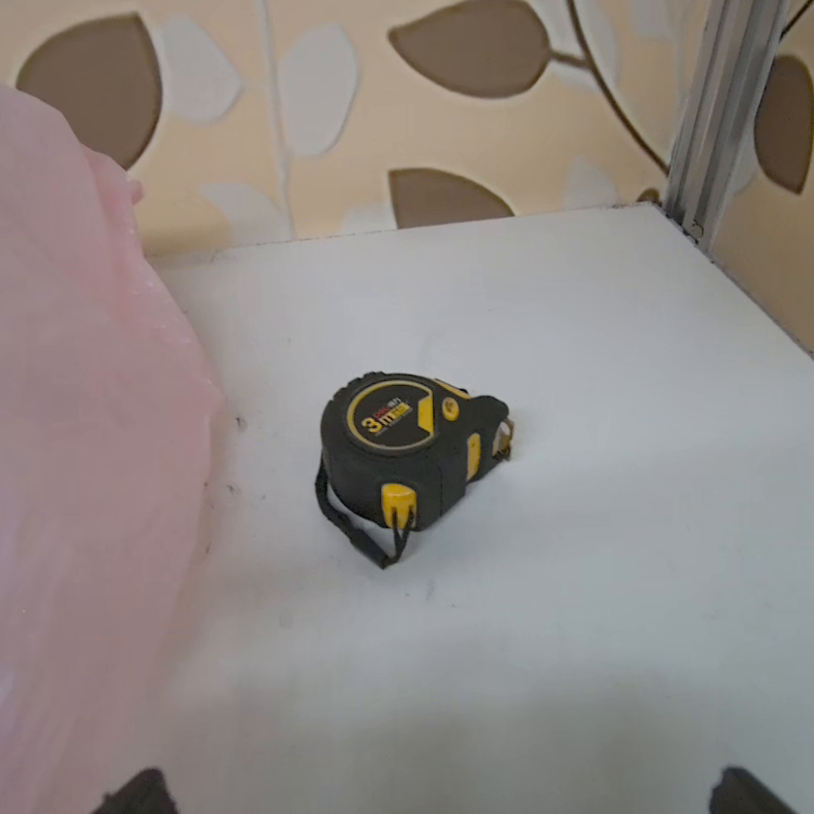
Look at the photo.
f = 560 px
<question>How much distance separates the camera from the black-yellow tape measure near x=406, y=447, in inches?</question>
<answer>Roughly 8.1 in.</answer>
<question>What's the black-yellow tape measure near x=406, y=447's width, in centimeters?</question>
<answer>Roughly 7.3 cm.</answer>
